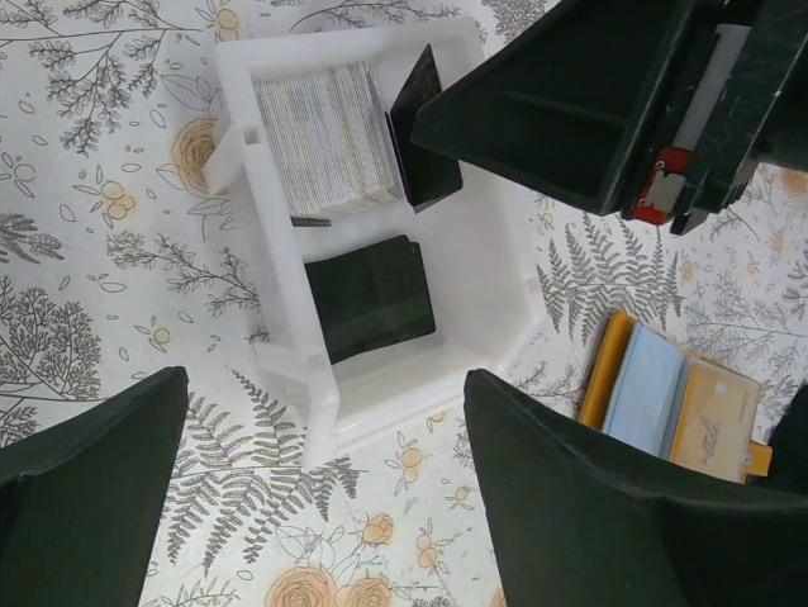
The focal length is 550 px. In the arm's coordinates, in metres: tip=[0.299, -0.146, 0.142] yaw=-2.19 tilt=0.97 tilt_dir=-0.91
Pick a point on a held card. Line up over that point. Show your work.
Held card: at (437, 172)
Spot straight below the gripper: (225, 356)
Offset right in the image ≈ 0.069 m
Offset up in the image ≈ 0.077 m
Image right, in the arm's axes = (cos(yaw), sin(yaw)) = (cos(-2.19), sin(-2.19)) = (-0.580, -0.814)
Image up, in the arm's axes = (-sin(yaw), cos(yaw)) = (0.814, -0.580)
Move = offset right × image right + offset up × image up = 0.069 × (-0.580, -0.814) + 0.077 × (0.814, -0.580) = (0.023, -0.101) m
Goal = tip + move = (0.299, -0.146) + (0.023, -0.101) = (0.322, -0.247) m
Length of the move = √(0.023² + (-0.101)²) = 0.104 m
Lined up before moving (within 0.02 m)? 0.104 ≥ 0.02, so no
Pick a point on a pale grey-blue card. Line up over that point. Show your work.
Pale grey-blue card: at (643, 387)
Spot straight below the gripper: (225, 356)
Offset right in the image ≈ 0.285 m
Offset up in the image ≈ -0.026 m
Image right, in the arm's axes = (cos(yaw), sin(yaw)) = (cos(-2.19), sin(-2.19)) = (-0.580, -0.814)
Image up, in the arm's axes = (-sin(yaw), cos(yaw)) = (0.814, -0.580)
Move = offset right × image right + offset up × image up = 0.285 × (-0.580, -0.814) + (-0.026) × (0.814, -0.580) = (-0.186, -0.217) m
Goal = tip + move = (0.299, -0.146) + (-0.186, -0.217) = (0.113, -0.363) m
Length of the move = √((-0.186)² + (-0.217)²) = 0.286 m
Lined up before moving (within 0.02 m)? 0.286 ≥ 0.02, so no
